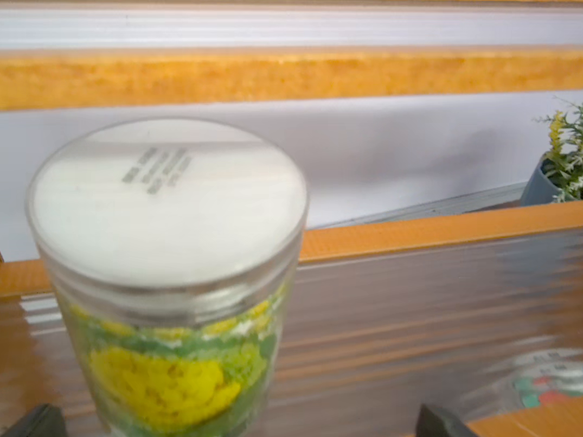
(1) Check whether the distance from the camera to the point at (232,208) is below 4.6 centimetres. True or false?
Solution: False.
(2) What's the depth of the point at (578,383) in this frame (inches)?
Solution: It's about 7.8 inches away.
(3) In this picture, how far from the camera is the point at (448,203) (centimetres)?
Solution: Maybe 59.0 centimetres.
